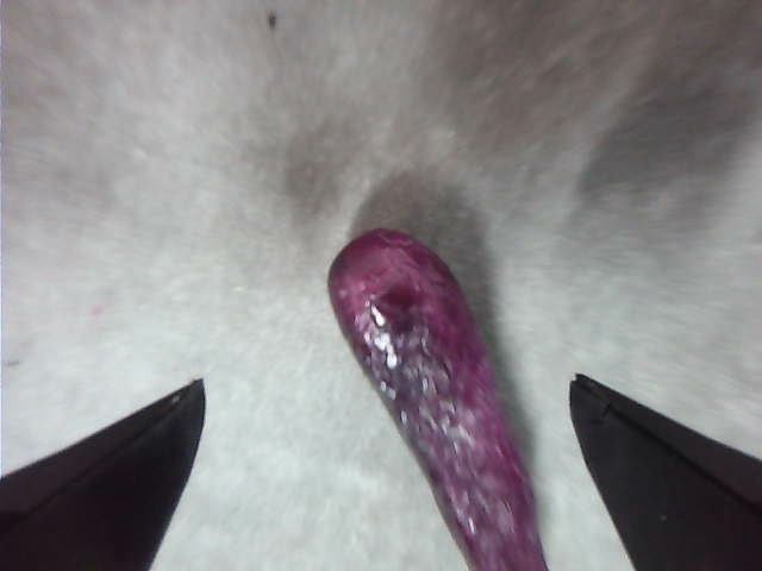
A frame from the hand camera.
* **the eggplant located at (423, 381) forward distance from tips along the gripper's axis (cm):** 2.7
* **sideways offset of the eggplant located at (423, 381) from fingertips (cm; count right as positive):** 1.0
